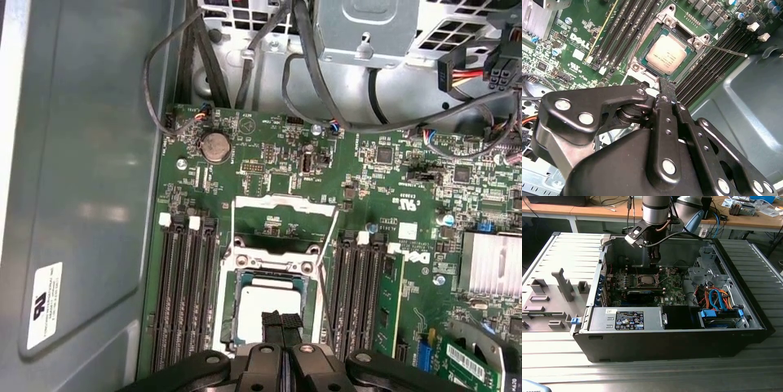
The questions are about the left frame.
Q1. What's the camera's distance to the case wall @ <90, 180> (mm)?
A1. The camera is 149mm from the case wall @ <90, 180>.

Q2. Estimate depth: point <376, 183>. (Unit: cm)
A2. It's 23.4cm away.

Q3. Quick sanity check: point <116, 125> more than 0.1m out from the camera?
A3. Yes.

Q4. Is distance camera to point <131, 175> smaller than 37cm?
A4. Yes.

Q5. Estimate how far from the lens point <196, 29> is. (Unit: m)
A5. Roughly 0.239m from the viewpoint.

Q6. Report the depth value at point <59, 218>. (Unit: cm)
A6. It's 12.8cm away.

